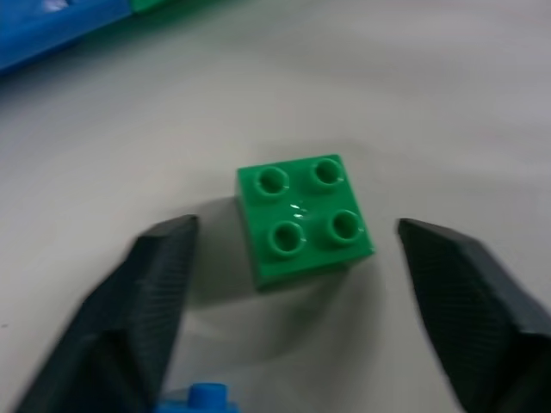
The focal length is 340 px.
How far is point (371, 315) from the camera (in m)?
0.10
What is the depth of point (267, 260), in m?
0.09
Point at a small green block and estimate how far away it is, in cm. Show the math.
Position in the image: (303, 217)
Edge pixels: (247, 229), (357, 205)
Apparent size = sqrt((357 - 247)**2 + (229 - 205)**2) = 113 px
Actual size ~ 3.2 cm
Depth = focal length * actual size / apparent size = 340 * 3.2 / 113 = 9.6 cm
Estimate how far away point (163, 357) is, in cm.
7.2
